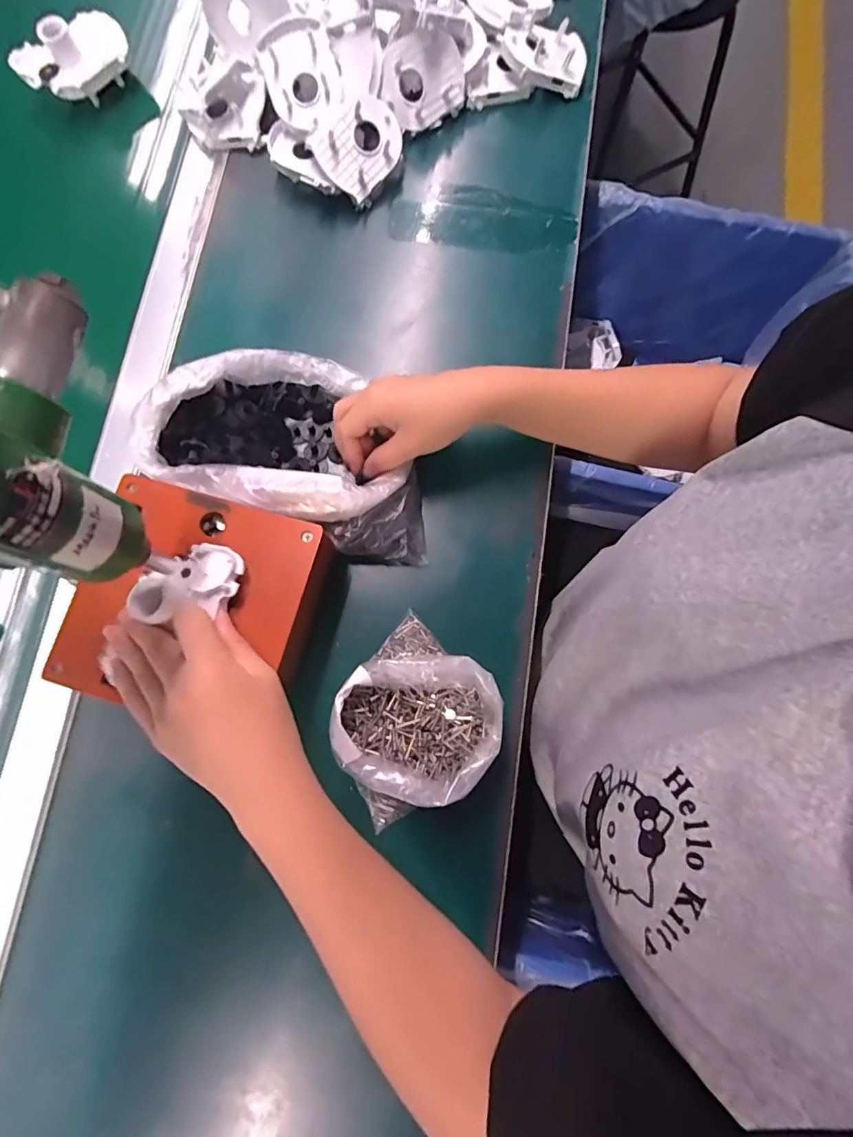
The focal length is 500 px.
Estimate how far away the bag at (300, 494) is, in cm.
40.4
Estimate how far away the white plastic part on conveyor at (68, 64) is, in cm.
48.0
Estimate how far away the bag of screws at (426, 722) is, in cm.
36.0
